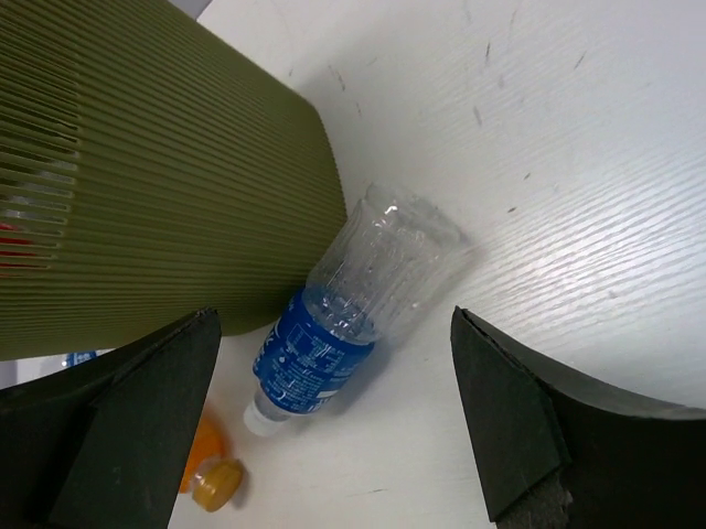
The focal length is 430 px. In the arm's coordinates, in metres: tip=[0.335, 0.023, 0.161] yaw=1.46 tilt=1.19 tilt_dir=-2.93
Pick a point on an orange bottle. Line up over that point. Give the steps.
Orange bottle: at (212, 478)
Where the gripper would land: (491, 334)
Offset right in the picture: about -0.236 m
Offset up in the picture: about -0.118 m
Picture right, in the arm's axes = (cos(yaw), sin(yaw)) = (cos(1.46), sin(1.46)) = (0.111, 0.994)
Picture up, in the arm's axes = (-sin(yaw), cos(yaw)) = (-0.994, 0.111)
Move = offset right * picture right + offset up * picture up = -0.236 * (0.111, 0.994) + (-0.118) * (-0.994, 0.111) = (0.091, -0.248) m
New position = tip + move = (0.335, 0.023) + (0.091, -0.248) = (0.426, -0.225) m
Length of the move = sqrt(0.091^2 + (-0.248)^2) = 0.264 m
Lined up already (within 0.02 m)? 0.264 >= 0.02, so no
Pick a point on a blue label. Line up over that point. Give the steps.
Blue label: at (302, 364)
Where the gripper would land: (491, 334)
Offset right in the picture: about -0.104 m
Offset up in the picture: about -0.020 m
Picture right, in the arm's axes = (cos(yaw), sin(yaw)) = (cos(1.46), sin(1.46)) = (0.111, 0.994)
Picture up, in the arm's axes = (-sin(yaw), cos(yaw)) = (-0.994, 0.111)
Move = offset right * picture right + offset up * picture up = -0.104 * (0.111, 0.994) + (-0.020) * (-0.994, 0.111) = (0.008, -0.106) m
New position = tip + move = (0.335, 0.023) + (0.008, -0.106) = (0.343, -0.083) m
Length of the move = sqrt(0.008^2 + (-0.106)^2) = 0.106 m
Lined up already (within 0.02 m)? 0.106 >= 0.02, so no
